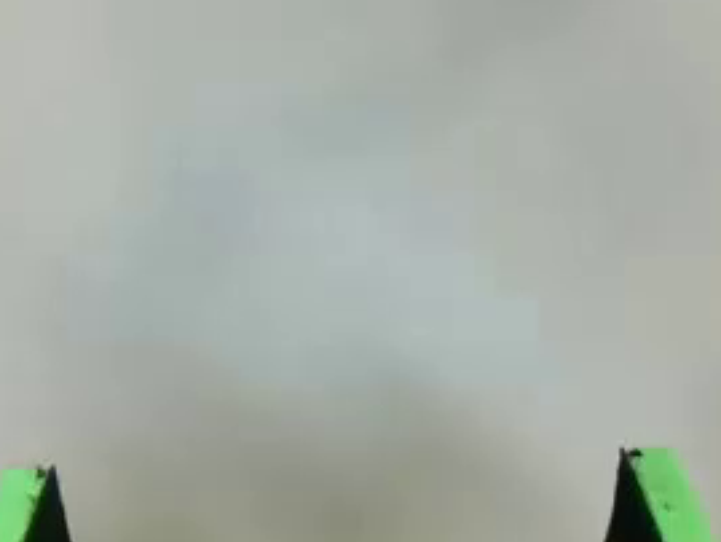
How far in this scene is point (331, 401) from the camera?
0.251m

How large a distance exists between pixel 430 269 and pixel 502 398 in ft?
0.132

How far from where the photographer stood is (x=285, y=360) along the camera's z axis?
25.0 cm

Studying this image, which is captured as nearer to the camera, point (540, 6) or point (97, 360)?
point (97, 360)

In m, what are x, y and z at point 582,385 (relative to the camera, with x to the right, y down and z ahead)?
(0.062, 0.032, 0.265)

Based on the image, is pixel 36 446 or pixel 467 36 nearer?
pixel 36 446

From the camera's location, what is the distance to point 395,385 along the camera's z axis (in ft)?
0.836

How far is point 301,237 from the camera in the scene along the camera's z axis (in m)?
0.252

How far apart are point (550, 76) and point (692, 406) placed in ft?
0.340

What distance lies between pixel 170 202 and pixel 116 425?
0.059 metres

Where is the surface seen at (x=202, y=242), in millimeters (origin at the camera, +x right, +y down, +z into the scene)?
(-40, -7, 247)

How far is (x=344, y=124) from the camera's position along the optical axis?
0.256 metres

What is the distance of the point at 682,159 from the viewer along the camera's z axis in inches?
10.85

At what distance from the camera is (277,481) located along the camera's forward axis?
0.247 metres

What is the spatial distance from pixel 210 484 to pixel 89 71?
0.366 ft

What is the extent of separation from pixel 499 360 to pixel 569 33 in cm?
9.5

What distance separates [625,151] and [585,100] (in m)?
0.019

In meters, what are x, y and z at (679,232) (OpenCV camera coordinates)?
(0.093, -0.011, 0.274)

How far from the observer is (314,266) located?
25.2 cm

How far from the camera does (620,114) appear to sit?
272mm

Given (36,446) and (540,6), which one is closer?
(36,446)
